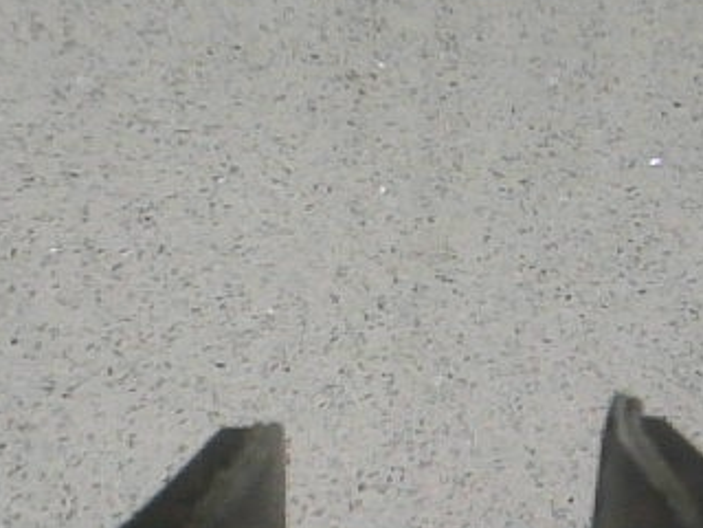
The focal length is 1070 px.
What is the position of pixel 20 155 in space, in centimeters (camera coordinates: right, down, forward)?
(-11.7, -3.9, 39.4)

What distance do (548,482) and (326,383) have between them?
0.248 ft

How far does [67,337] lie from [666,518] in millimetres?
283

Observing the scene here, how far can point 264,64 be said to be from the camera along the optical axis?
1.366 feet

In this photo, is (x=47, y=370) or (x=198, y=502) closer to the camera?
(x=198, y=502)

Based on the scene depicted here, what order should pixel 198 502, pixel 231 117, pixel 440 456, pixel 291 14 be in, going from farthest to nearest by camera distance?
1. pixel 291 14
2. pixel 231 117
3. pixel 440 456
4. pixel 198 502

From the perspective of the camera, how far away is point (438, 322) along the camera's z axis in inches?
13.94

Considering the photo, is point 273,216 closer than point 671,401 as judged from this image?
No

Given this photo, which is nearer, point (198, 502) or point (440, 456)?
point (198, 502)

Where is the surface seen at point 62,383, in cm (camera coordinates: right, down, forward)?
(-8.9, 3.7, 34.5)

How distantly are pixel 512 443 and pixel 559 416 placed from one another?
17 mm

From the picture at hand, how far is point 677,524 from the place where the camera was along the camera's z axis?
0.305 ft

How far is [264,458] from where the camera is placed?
4.43 inches

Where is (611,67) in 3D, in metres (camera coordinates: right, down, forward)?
(0.102, -0.077, 0.415)

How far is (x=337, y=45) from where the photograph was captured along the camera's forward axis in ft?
1.384

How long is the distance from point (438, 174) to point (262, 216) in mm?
65

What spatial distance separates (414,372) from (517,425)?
0.037 meters

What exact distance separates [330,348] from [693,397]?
11.7cm

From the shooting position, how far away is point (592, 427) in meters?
0.333

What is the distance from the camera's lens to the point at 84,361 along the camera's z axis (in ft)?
1.144

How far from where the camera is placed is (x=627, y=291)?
36.0cm

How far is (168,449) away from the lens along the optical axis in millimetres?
332

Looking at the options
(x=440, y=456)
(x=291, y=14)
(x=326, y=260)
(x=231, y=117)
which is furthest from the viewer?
(x=291, y=14)
